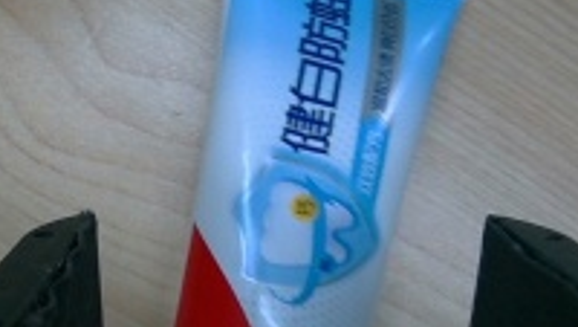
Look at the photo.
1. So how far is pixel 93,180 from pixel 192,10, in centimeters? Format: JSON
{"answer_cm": 4.8}
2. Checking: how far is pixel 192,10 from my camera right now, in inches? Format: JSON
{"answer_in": 6.1}
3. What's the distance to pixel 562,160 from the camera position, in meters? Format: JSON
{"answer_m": 0.160}
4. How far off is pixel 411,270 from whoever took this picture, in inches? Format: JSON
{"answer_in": 6.0}
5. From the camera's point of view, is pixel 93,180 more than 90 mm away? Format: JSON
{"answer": true}
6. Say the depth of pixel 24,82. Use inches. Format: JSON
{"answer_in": 5.9}
